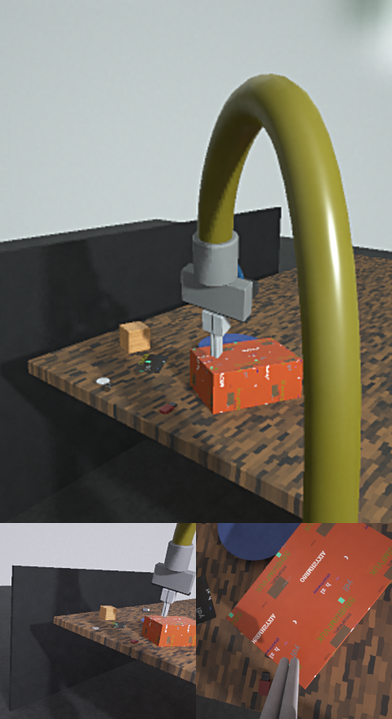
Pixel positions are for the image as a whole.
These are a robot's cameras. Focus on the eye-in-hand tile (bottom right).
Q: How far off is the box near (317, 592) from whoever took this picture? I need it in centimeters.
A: 12.5 cm
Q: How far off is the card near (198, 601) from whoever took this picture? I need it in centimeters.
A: 24.3 cm
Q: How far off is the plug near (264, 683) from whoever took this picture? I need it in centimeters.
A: 19.7 cm
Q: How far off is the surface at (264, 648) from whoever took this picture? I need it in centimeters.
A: 13.2 cm
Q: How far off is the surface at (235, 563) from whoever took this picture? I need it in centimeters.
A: 23.5 cm
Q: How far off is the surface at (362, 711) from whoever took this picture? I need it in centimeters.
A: 17.1 cm
